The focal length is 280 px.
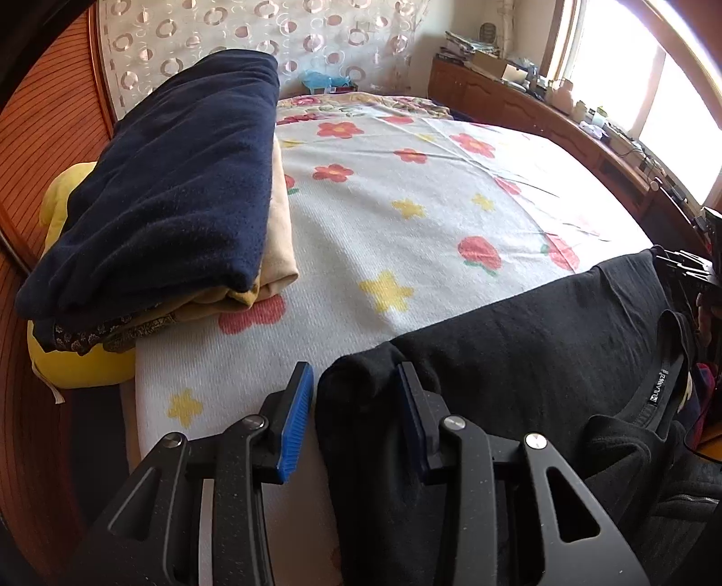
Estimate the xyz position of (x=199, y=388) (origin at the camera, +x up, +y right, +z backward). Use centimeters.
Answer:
(-4.1, -7.4, -11.5)

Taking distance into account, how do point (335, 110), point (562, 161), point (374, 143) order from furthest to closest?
point (335, 110) > point (562, 161) > point (374, 143)

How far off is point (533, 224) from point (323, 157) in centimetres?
20.1

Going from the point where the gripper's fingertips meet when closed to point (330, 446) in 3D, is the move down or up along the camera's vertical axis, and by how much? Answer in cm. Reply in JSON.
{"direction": "down", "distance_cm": 2.4}

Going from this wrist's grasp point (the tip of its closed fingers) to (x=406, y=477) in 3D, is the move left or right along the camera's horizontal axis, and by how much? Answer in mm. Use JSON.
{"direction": "right", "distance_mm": 20}

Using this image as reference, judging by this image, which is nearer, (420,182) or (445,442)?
(445,442)

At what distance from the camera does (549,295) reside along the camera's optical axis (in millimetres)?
147

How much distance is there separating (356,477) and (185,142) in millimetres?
181

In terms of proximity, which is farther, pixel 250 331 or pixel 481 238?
pixel 481 238

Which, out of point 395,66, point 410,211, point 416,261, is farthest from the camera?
point 395,66

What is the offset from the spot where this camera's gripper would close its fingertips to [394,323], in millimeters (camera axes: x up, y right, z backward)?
(24, 20, -8)

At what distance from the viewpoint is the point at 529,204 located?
0.223 m

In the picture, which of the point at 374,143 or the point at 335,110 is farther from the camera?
the point at 335,110

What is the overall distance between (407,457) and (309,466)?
4.1 cm

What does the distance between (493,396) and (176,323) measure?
165 millimetres

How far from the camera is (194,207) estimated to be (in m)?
0.088

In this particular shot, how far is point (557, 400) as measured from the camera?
10.5 cm

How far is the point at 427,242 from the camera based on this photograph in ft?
0.575

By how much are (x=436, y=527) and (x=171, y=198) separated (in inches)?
6.52

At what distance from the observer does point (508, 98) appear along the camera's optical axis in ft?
3.598

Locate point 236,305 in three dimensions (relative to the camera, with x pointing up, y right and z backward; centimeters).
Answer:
(-0.1, -5.7, -12.6)

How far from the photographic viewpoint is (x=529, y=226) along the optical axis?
20.2 cm

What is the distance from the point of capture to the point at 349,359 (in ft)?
0.380

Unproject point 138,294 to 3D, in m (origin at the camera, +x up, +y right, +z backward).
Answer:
(0.004, -0.089, -0.090)

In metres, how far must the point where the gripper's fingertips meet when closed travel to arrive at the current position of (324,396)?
0.022

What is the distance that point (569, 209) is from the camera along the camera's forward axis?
9.54 inches
